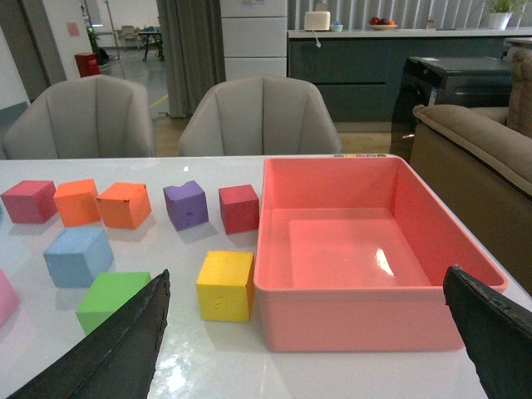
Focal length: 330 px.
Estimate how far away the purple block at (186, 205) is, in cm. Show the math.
Real span ≈ 7.4 cm
Edge pixels: (182, 186), (192, 226)
Span in pixels = √((192 − 182)² + (226 − 186)²) = 41 px
Depth = focal length × real span ÷ span in pixels = 330 × 7.4 ÷ 41 = 59.6 cm
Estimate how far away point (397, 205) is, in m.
0.60
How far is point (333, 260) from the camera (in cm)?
51.0
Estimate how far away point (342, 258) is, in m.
0.51
